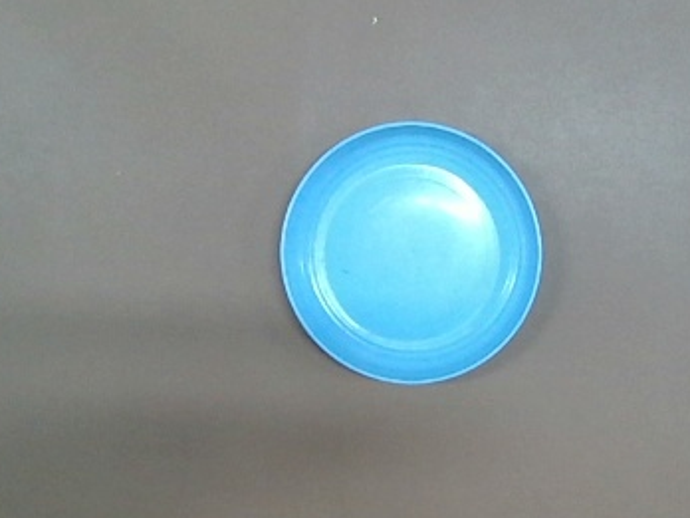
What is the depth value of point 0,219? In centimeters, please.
64.4 cm

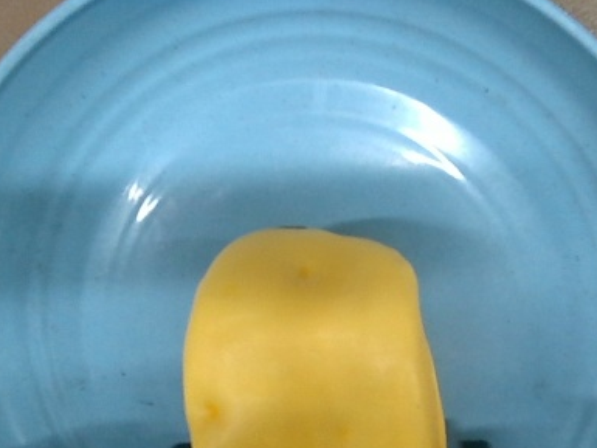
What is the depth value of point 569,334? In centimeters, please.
14.6 cm

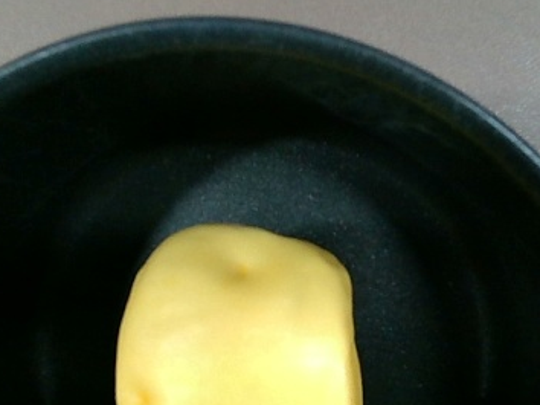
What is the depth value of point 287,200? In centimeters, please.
18.8 cm

